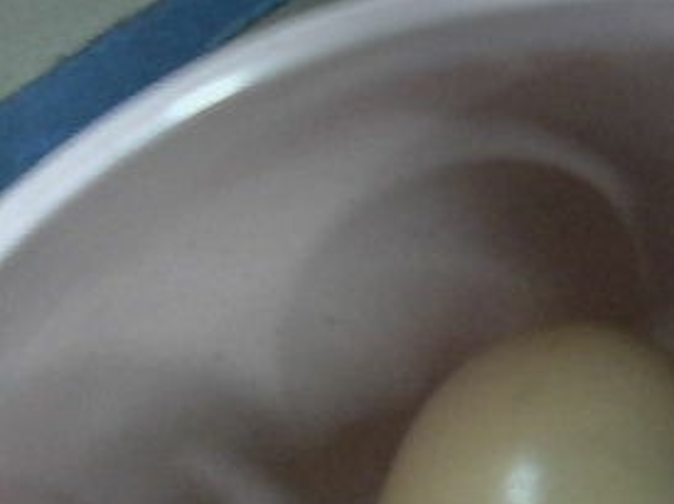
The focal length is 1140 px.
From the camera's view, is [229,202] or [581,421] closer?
[581,421]

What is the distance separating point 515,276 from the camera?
150mm

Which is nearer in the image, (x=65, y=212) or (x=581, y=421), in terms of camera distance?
(x=581, y=421)

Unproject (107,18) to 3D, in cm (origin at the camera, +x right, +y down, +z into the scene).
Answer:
(-2.9, -3.0, 15.2)

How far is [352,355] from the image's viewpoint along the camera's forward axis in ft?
0.505

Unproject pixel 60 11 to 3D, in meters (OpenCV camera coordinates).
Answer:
(-0.035, -0.031, 0.153)

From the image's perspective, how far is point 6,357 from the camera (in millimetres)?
155

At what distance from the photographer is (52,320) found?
0.511 ft

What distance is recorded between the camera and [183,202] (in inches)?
5.99

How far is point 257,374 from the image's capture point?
0.156 meters

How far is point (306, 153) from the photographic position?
0.490ft

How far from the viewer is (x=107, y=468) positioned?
159 millimetres

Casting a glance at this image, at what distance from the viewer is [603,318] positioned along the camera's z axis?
0.150 m

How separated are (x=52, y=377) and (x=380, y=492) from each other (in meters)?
0.047

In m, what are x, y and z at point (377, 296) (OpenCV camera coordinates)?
(0.005, 0.006, 0.152)

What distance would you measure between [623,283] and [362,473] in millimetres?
44

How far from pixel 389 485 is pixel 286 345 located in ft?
0.081

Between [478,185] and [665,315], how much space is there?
0.030 metres

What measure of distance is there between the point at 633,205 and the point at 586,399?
0.030 metres
